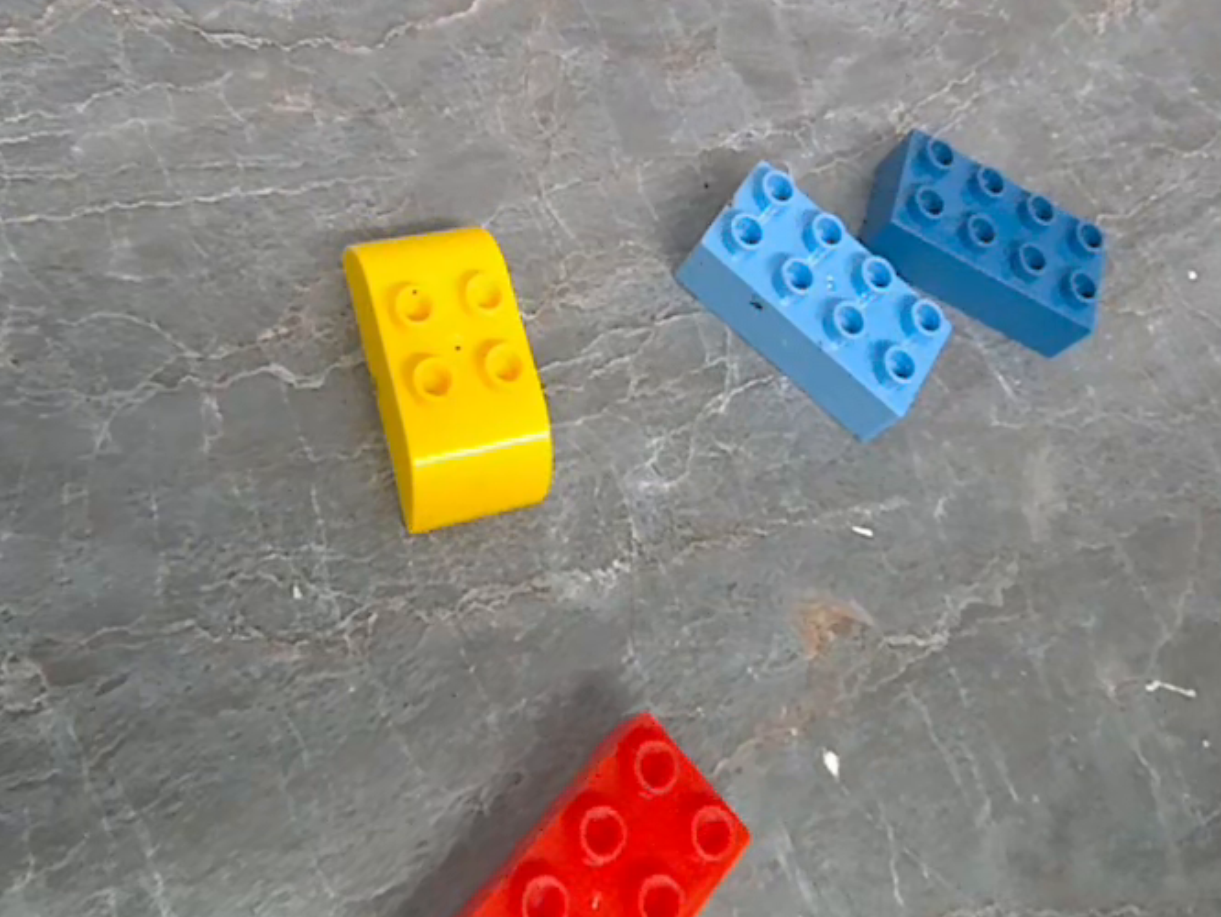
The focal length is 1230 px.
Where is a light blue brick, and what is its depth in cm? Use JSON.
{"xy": [785, 276], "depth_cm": 29.8}
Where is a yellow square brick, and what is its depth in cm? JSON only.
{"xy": [431, 283], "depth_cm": 26.9}
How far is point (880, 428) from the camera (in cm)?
30.6
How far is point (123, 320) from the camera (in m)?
0.262
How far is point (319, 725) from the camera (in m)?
0.244
